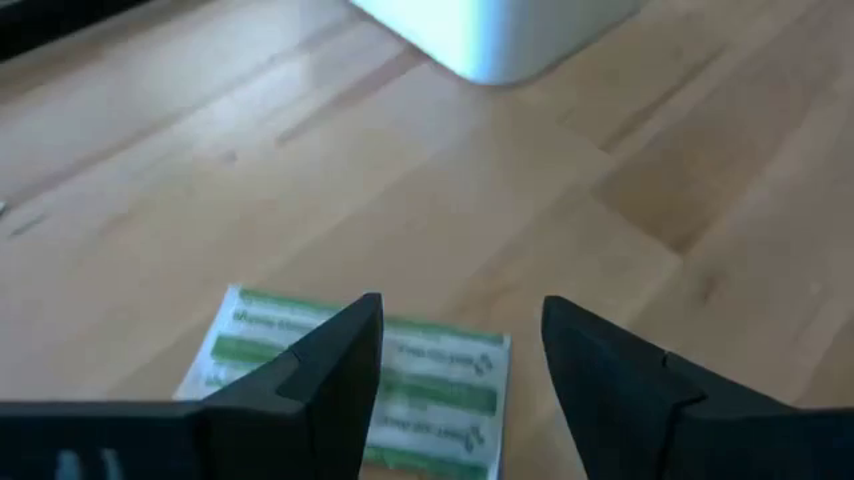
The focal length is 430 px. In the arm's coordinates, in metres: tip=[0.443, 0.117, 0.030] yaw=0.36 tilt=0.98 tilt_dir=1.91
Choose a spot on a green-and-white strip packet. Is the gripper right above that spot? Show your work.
Green-and-white strip packet: pixel (437, 420)
Where the gripper would land: (463, 348)
Offset right in the picture ≈ -0.007 m
Offset up in the picture ≈ -0.020 m
Picture right, in the arm's axes = (cos(yaw), sin(yaw)) = (cos(0.36), sin(0.36)) = (0.936, 0.352)
Picture up, in the arm's axes = (-sin(yaw), cos(yaw)) = (-0.352, 0.936)
Move = offset right * picture right + offset up * picture up = -0.007 * (0.936, 0.352) + (-0.020) * (-0.352, 0.936) = (0.000, -0.021) m
Goal = tip + move = (0.443, 0.117) + (0.000, -0.021) = (0.443, 0.096) m
Distance to move = sqrt(0.000^2 + (-0.021)^2) = 0.021 m
Lined up (within 0.02 m)? 0.021 >= 0.02, so no
